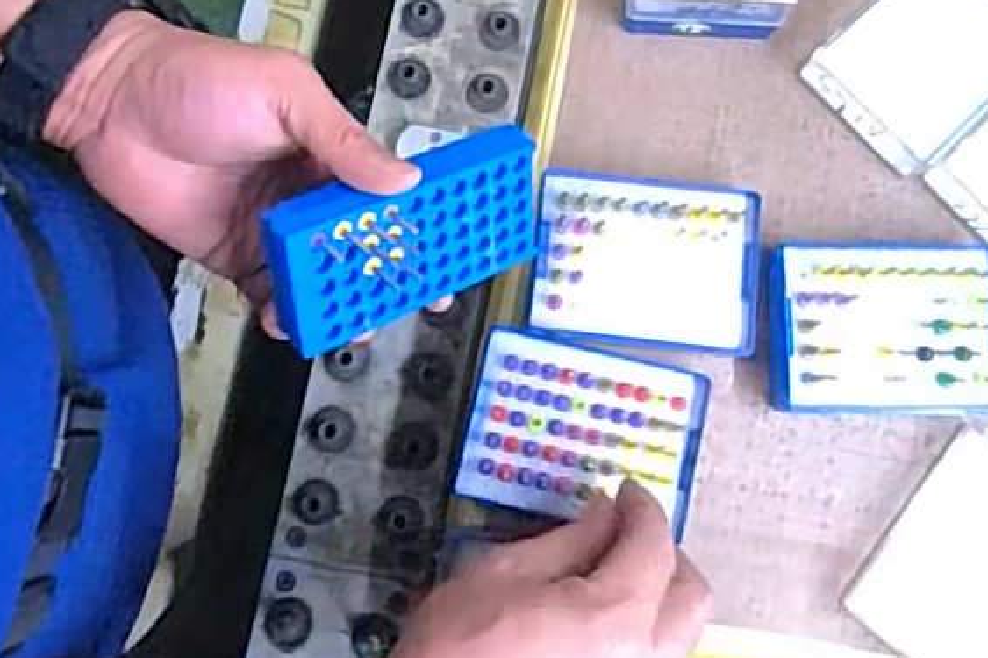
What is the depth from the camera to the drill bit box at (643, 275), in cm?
47.3
